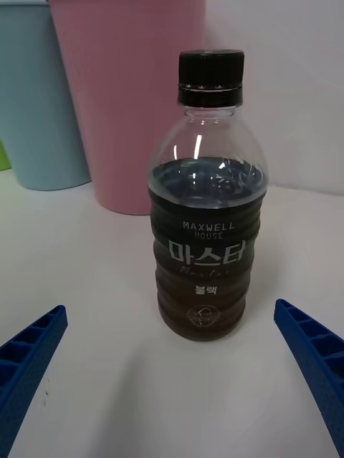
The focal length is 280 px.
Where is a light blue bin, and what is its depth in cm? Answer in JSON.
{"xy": [39, 127], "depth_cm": 36.3}
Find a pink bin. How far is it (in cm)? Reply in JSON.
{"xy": [122, 74], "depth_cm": 25.8}
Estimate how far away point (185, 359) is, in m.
0.199
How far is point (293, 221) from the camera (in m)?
0.332
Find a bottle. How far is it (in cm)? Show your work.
Pixel: (207, 191)
Edge pixels: (150, 195), (264, 195)
Size in the image = 264 - 150 = 114 px
Real size ≈ 6.2 cm
Distance from the camera = focal length · real size / size in the image = 280 · 6.2 / 114 = 15.2 cm
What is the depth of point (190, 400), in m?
0.176
